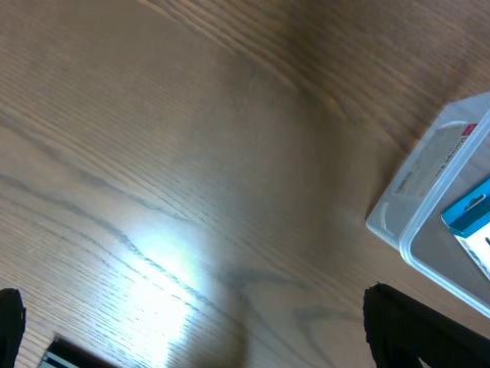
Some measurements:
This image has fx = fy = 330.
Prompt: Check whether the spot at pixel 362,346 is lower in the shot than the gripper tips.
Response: yes

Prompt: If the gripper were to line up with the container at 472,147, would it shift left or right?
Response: right

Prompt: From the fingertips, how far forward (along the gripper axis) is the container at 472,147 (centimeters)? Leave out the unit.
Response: 17.8

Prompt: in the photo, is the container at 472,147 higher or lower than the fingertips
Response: higher

